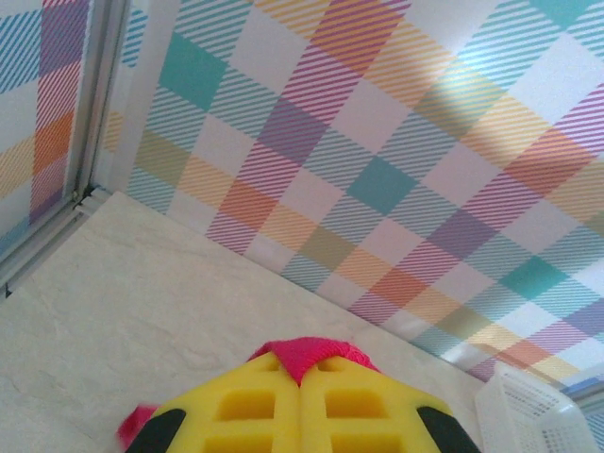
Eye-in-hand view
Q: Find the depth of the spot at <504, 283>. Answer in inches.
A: 27.9 inches
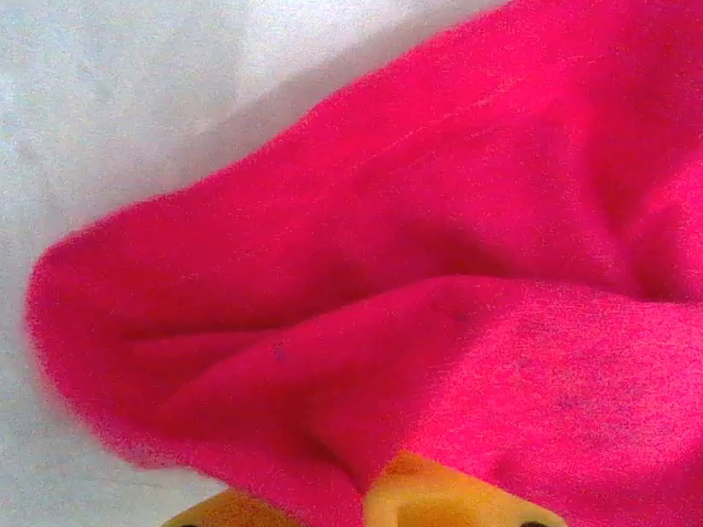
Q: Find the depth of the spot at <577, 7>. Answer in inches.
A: 3.3 inches
